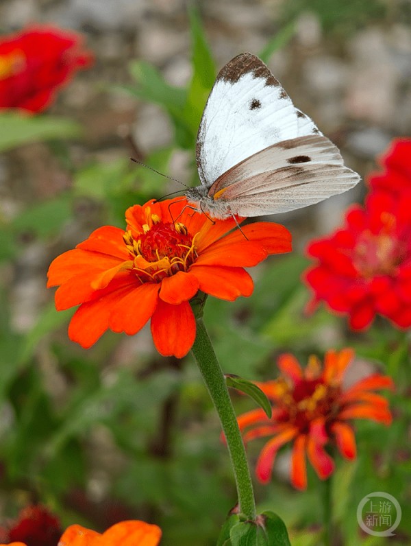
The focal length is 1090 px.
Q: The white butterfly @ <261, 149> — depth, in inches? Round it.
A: I'd estimate 10 in.
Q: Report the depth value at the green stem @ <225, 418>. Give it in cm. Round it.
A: 22 cm or so.
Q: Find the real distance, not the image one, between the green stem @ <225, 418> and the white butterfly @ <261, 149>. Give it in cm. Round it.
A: My estimate is 7 cm.
